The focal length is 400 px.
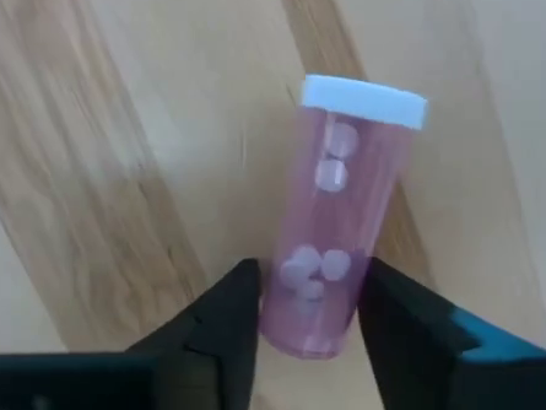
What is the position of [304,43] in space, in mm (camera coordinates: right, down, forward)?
(7, -38, 93)

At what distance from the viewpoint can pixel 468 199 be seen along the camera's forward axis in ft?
0.33

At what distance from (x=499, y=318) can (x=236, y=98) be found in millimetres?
91

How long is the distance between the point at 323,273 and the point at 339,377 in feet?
0.14

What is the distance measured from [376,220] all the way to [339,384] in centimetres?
5.3

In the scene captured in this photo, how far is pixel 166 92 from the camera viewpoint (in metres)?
0.10

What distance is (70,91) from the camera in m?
0.10

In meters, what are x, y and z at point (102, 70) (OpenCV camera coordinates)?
(-0.041, -0.032, 0.094)

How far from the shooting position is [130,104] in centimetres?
9.6

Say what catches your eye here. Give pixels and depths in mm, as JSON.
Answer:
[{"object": "pink bottle", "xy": [334, 221], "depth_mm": 85}]

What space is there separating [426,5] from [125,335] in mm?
113

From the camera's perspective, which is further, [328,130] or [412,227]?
[412,227]

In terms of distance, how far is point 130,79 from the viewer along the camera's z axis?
0.10m

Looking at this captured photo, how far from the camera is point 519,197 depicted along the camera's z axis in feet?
0.33

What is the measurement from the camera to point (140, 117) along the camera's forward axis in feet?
0.32

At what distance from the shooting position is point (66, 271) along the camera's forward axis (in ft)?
0.34
